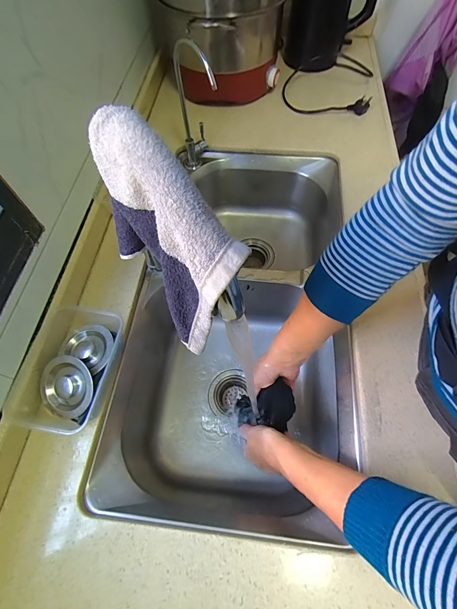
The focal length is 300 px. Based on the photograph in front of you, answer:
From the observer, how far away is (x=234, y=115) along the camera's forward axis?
77.6 cm

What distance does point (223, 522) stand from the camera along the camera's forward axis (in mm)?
398

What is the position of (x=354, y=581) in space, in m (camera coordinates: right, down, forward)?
(0.145, 0.318, 0.344)

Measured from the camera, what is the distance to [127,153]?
20.6cm

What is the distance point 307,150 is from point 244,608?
0.81 metres

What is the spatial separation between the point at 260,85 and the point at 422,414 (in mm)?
803

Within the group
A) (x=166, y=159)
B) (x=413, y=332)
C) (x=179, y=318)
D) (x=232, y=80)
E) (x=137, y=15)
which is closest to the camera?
(x=166, y=159)

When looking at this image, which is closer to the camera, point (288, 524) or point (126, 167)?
point (126, 167)

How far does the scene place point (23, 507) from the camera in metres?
0.38

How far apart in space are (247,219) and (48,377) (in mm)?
605

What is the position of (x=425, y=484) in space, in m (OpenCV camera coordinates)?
(0.252, 0.231, 0.382)

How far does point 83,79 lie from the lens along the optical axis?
67.6 cm

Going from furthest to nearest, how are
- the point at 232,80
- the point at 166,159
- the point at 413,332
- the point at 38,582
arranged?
1. the point at 232,80
2. the point at 413,332
3. the point at 38,582
4. the point at 166,159

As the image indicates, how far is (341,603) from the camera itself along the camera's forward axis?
0.34 meters

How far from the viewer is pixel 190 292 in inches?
10.11

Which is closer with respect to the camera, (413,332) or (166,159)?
(166,159)

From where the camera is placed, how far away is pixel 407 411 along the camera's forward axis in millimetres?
424

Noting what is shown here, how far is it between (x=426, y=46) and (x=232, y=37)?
2.080 ft

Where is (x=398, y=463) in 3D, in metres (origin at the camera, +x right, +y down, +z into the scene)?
(0.225, 0.211, 0.396)

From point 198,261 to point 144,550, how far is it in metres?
0.37

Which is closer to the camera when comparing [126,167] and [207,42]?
[126,167]

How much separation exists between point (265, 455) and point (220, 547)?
0.12 m

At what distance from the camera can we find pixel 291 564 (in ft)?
1.16
